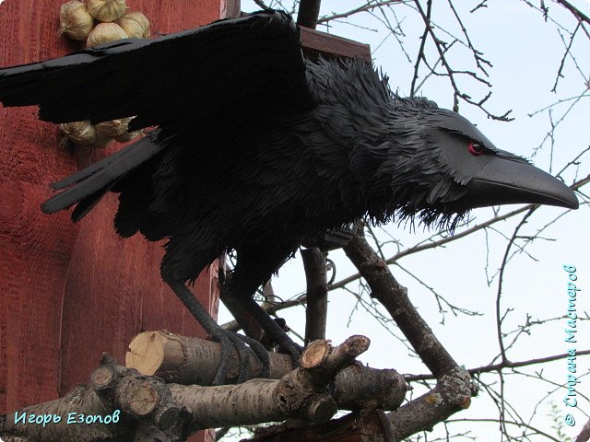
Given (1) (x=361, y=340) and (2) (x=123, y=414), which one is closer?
(1) (x=361, y=340)

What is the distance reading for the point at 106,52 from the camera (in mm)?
1971

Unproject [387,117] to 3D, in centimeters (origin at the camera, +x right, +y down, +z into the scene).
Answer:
(21, -24, 226)

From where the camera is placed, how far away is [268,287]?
12.5 ft

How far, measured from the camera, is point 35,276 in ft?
7.94

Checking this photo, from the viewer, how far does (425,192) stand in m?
2.17

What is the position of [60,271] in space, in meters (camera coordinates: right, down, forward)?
(-0.59, 0.13, 2.46)

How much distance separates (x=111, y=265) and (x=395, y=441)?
2.94 feet

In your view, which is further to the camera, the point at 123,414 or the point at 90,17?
the point at 90,17

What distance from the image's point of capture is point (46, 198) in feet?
8.16

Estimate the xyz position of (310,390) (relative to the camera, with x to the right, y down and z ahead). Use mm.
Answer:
(26, 288, 1653)

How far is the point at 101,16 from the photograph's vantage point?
259 centimetres

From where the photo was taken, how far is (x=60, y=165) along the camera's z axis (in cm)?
255

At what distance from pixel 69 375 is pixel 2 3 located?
39.4 inches

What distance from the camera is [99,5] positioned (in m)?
2.58

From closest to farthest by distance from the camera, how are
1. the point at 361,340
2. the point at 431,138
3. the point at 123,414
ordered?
1. the point at 361,340
2. the point at 123,414
3. the point at 431,138

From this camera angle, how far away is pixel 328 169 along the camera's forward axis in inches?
85.7

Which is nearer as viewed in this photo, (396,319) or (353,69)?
(353,69)

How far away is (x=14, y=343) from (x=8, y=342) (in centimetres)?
1

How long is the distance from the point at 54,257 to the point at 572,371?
144 cm

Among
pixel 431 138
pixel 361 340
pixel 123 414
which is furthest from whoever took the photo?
pixel 431 138

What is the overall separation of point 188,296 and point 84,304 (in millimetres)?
381

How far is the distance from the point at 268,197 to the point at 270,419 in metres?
0.59
